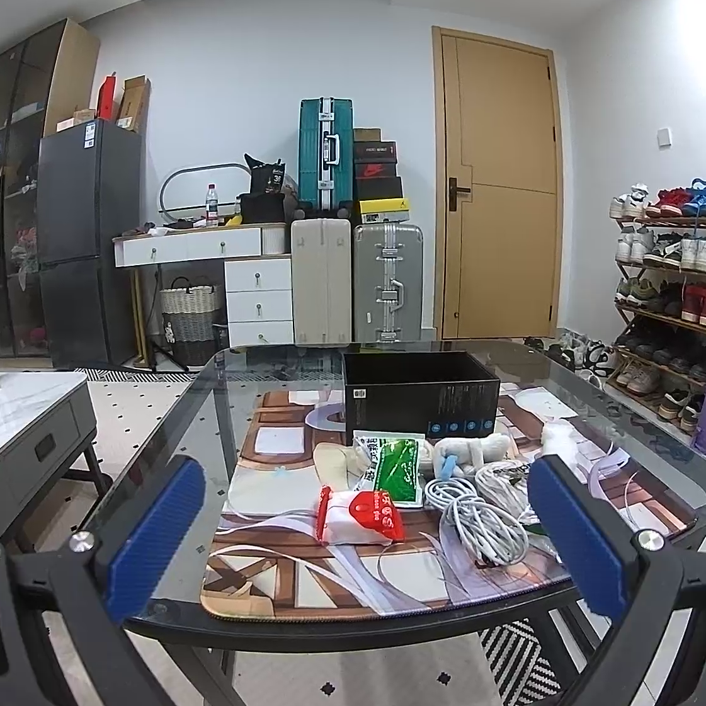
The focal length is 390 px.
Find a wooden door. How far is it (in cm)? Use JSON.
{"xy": [502, 190], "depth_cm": 229.6}
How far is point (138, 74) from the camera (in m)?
1.834
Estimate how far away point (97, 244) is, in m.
1.674
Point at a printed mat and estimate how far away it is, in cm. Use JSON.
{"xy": [281, 575], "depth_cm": 23.6}
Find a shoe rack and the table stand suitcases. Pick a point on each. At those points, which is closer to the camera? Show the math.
Shoe rack: at (678, 297), depth ≈ 127.3 cm
Table stand suitcases: at (363, 278), depth ≈ 189.4 cm
Depths: 127.3 < 189.4
Closer to the camera: shoe rack
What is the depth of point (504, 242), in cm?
239.4
